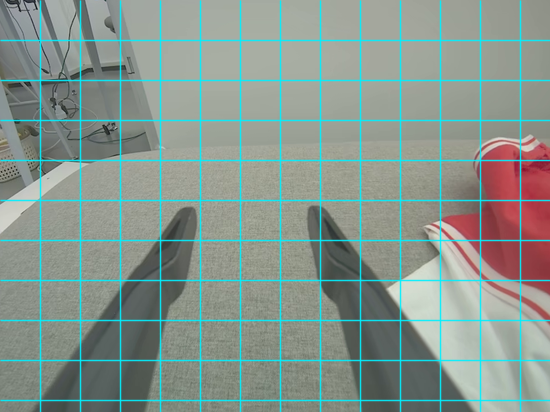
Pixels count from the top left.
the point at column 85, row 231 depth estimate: 262 millimeters
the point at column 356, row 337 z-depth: 69 millimeters
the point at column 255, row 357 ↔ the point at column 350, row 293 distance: 122 millimeters
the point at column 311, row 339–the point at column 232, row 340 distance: 50 millimeters
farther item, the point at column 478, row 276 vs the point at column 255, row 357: The point at column 478, row 276
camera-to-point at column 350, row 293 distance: 76 millimeters
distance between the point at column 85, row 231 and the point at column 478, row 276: 339 millimeters
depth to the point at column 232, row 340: 178 millimeters
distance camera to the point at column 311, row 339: 180 millimeters
